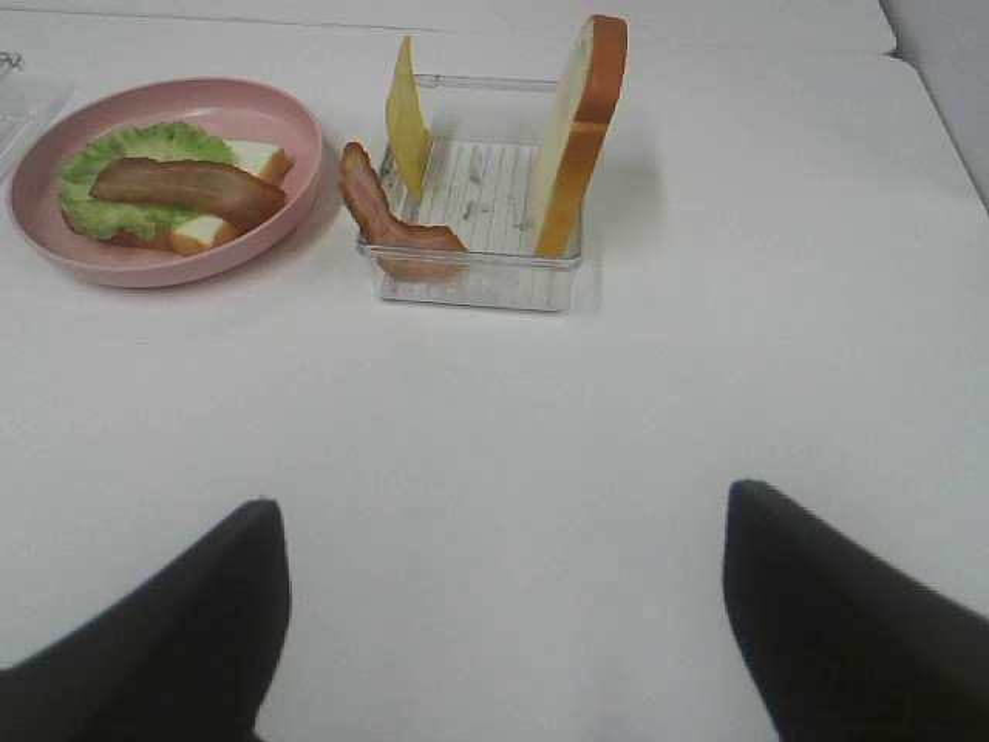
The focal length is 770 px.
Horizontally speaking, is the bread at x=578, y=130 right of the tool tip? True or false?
True
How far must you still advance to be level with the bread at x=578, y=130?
33.6 centimetres
